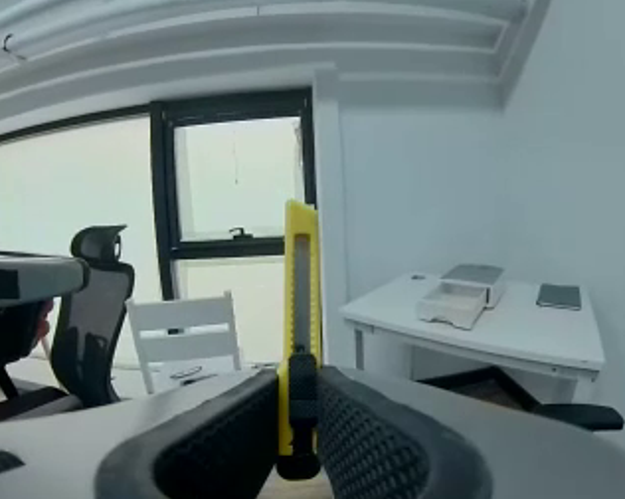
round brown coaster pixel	Not in view.
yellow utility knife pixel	(299, 333)
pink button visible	Nope.
